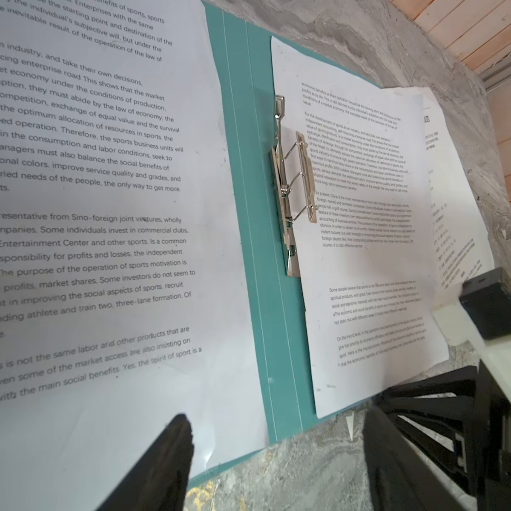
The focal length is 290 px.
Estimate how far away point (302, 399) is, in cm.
21.3
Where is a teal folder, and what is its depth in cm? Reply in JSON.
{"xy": [241, 41], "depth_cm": 23.4}
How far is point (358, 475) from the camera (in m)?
0.24
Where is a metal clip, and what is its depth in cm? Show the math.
Position in the image: (278, 160)
Endpoints: (275, 187), (314, 182)
Apparent size = √((314 - 275)² + (187 - 182)²) = 39 px
Physical size ≈ 3.1 cm
Depth = focal length × physical size / apparent size = 290 × 3.1 / 39 = 23.1 cm
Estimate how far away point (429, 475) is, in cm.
6.5
